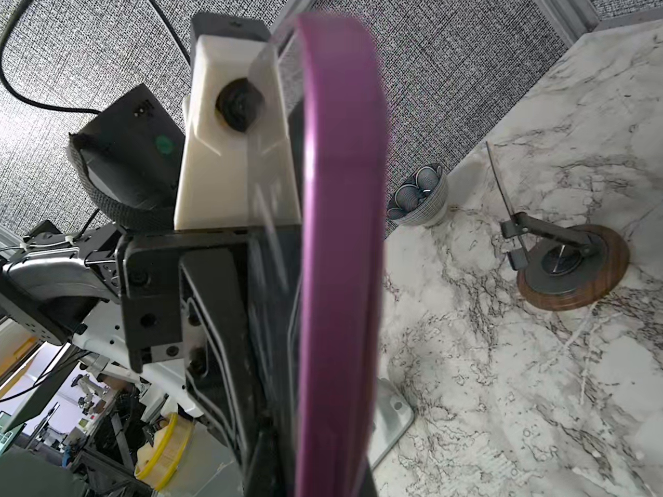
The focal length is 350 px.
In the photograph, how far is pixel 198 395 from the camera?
14.1 centimetres

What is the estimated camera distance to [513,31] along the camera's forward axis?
668 millimetres

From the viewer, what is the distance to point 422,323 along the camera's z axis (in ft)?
1.570

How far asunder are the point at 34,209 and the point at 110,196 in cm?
72.3

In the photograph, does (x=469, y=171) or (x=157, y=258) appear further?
(x=469, y=171)

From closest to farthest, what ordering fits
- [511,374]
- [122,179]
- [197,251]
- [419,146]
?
[197,251] < [122,179] < [511,374] < [419,146]

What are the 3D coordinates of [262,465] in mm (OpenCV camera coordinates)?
(-16, 45, 77)

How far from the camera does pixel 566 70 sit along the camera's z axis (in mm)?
585

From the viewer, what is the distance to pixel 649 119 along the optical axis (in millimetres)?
408

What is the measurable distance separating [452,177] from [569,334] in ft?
1.240

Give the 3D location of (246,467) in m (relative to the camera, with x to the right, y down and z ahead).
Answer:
(-0.024, 0.057, 0.094)

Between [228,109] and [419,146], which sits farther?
[419,146]

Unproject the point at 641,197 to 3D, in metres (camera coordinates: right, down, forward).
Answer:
(0.287, -0.044, 0.359)

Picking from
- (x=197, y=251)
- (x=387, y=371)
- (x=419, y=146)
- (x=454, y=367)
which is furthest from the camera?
(x=419, y=146)

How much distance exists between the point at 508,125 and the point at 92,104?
0.760m

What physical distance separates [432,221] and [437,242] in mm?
39

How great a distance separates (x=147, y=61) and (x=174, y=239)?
25.10 inches

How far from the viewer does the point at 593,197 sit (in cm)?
40.0

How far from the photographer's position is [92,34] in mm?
593

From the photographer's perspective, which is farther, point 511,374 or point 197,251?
point 511,374

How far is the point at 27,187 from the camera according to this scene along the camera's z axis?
678mm

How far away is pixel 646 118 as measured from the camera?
1.352 feet

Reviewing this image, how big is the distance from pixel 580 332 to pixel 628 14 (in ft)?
1.716
